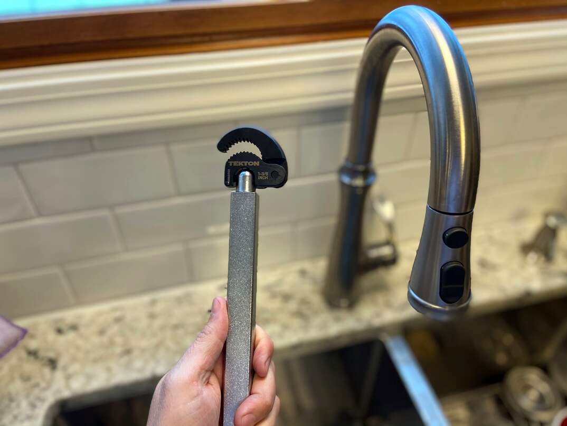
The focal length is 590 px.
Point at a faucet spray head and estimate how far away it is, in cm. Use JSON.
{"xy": [442, 266], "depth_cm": 45.7}
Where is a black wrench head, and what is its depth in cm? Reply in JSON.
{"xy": [252, 161], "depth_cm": 50.3}
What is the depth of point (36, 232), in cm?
74.4
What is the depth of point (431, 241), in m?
0.458
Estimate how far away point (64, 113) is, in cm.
64.7
